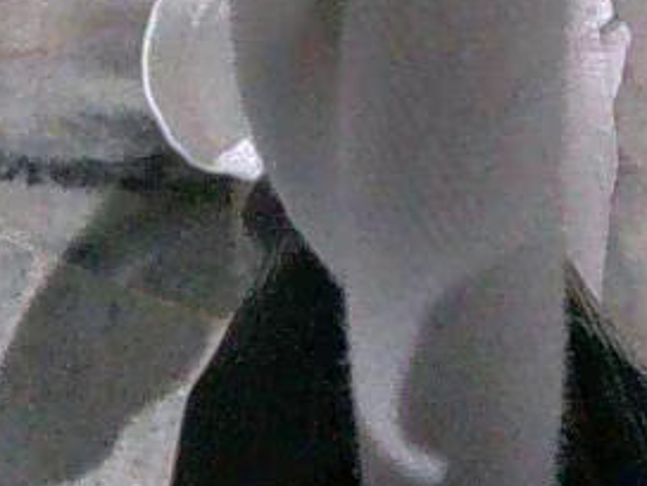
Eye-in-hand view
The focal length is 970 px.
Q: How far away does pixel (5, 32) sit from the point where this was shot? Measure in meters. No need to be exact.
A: 0.66 m.
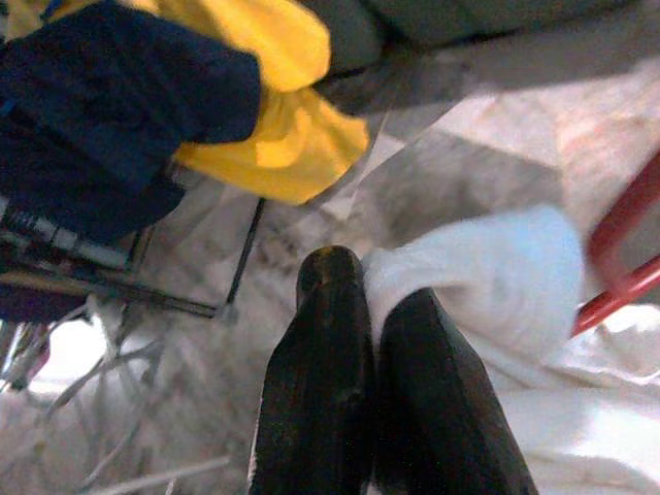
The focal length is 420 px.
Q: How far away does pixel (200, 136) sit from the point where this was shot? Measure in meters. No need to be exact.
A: 0.66 m.
